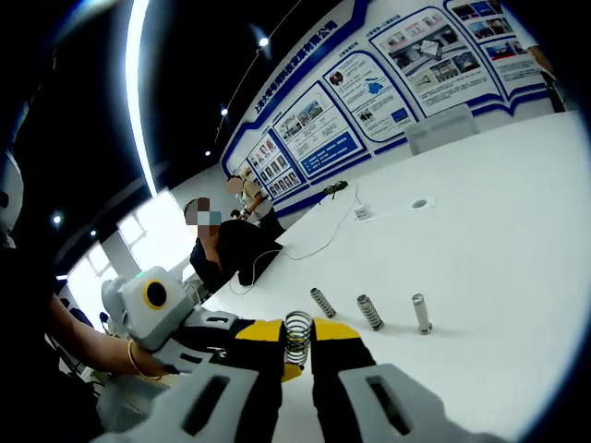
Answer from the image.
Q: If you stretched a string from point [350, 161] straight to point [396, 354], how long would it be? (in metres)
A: 2.535
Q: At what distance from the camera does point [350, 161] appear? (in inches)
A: 94.8
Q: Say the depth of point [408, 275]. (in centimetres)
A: 25.2
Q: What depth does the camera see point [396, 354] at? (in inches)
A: 6.2
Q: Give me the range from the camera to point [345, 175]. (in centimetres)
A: 259.8
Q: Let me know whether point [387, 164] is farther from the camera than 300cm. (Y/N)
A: N.
